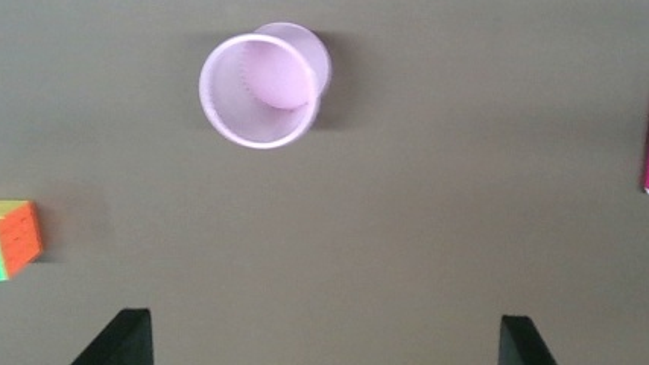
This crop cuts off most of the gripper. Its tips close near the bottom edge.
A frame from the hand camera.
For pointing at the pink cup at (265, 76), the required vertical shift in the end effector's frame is up.
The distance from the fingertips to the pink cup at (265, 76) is 40.0 centimeters.
